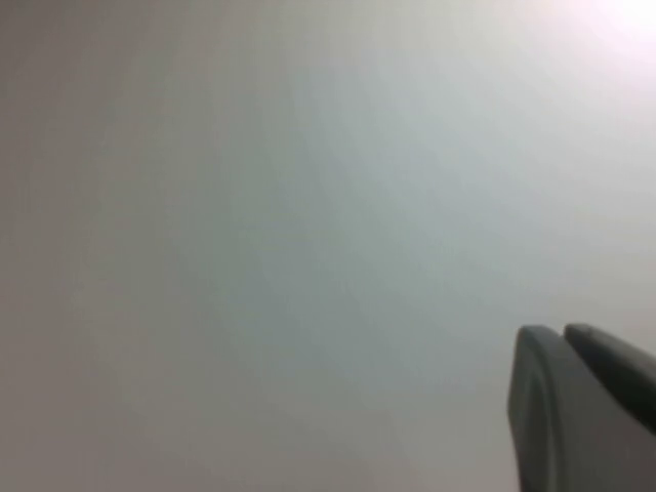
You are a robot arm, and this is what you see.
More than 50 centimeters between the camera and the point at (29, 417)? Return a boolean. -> true
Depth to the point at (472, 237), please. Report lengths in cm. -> around 80.6 centimeters
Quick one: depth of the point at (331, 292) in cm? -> around 77.8 centimeters
